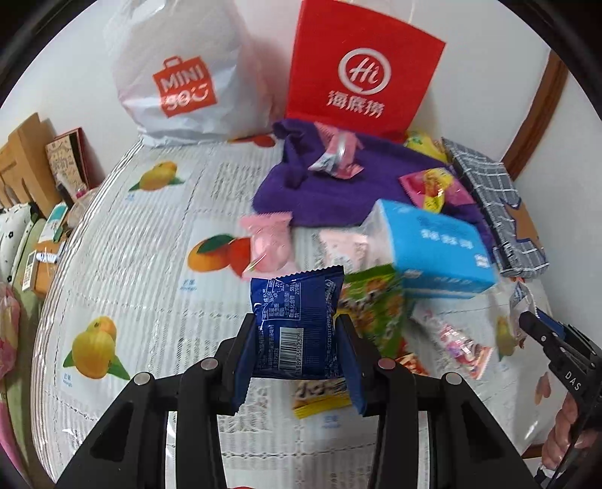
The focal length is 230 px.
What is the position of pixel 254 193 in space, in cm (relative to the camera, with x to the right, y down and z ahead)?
(-5.3, -8.4, 27.7)

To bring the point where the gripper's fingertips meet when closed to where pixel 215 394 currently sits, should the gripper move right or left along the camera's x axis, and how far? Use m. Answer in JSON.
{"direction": "left", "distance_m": 0.027}

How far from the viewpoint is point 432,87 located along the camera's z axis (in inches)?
13.45

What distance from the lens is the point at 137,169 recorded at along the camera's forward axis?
0.905 feet

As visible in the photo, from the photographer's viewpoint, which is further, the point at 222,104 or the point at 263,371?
the point at 222,104

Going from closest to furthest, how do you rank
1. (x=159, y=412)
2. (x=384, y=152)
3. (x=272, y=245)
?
(x=159, y=412)
(x=272, y=245)
(x=384, y=152)

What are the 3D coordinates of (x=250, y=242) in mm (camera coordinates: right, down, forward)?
(-49, -20, 235)

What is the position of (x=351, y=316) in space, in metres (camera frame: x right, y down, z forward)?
(0.043, 0.044, 0.177)

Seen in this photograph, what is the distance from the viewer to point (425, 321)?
0.205 metres

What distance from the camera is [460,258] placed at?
0.642ft

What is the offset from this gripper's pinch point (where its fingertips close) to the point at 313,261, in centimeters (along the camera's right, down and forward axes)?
(1.7, -3.5, 10.5)

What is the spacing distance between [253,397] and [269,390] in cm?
1.4

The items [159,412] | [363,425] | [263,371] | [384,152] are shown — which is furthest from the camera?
[384,152]

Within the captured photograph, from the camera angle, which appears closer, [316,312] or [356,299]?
[316,312]

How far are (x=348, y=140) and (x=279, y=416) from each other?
32.2 cm

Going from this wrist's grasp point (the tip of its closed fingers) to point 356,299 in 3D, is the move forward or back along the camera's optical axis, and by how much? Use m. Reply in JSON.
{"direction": "forward", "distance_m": 0.048}

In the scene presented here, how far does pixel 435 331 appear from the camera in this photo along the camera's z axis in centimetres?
19.9

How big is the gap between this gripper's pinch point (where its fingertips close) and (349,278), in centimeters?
7.0

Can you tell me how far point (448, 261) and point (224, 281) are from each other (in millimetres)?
217

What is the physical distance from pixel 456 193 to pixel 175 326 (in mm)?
384

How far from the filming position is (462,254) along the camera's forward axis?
7.82 inches

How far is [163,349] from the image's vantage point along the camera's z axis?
16.2cm

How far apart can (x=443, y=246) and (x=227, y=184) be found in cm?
26.4

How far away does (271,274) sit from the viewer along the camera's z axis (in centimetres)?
20.9

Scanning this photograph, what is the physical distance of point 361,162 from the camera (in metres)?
0.355

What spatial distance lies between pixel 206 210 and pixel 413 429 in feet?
0.881

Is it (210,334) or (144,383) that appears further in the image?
(210,334)
